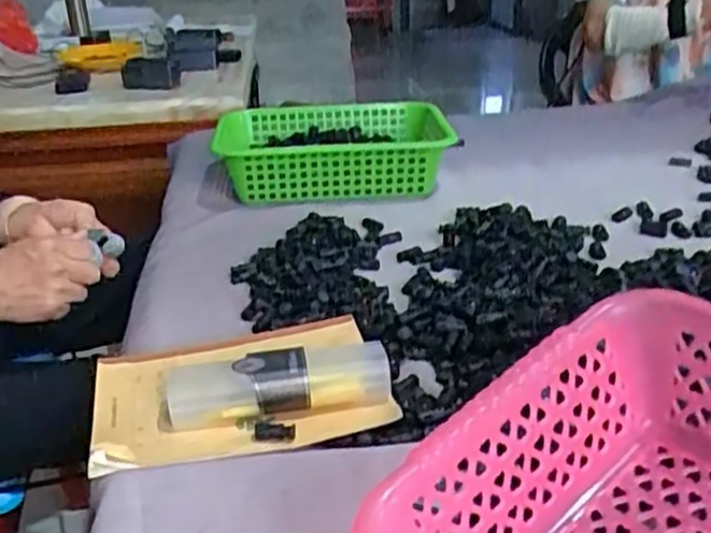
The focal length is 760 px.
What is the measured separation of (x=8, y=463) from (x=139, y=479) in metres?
0.336

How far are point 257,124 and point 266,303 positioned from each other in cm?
44.0

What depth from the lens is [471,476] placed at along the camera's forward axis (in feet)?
1.206

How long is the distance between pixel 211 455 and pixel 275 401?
5.7cm

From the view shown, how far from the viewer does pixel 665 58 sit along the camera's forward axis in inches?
53.27

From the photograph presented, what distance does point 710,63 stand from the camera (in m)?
1.428

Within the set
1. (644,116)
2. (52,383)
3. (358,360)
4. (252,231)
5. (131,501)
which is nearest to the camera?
(131,501)

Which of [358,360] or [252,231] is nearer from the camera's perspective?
[358,360]

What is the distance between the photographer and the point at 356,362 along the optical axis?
54.0 cm

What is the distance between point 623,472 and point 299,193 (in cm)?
59.6

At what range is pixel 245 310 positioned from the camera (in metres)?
0.695

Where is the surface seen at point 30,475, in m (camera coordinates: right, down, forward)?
(-0.325, 0.210, 0.753)

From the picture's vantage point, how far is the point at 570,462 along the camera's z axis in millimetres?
400

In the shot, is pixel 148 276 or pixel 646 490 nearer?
pixel 646 490

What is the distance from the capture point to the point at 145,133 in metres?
1.783

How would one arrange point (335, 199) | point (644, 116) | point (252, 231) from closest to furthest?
1. point (252, 231)
2. point (335, 199)
3. point (644, 116)

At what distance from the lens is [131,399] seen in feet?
1.872

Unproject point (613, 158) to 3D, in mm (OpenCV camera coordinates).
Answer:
(356, -149, 1071)

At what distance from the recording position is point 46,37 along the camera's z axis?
8.010ft

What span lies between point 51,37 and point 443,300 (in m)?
2.173

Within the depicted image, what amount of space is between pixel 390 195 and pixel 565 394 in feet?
1.891

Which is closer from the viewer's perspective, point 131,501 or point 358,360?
point 131,501

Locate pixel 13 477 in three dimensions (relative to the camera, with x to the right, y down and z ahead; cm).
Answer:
(-33.8, 20.9, 74.3)
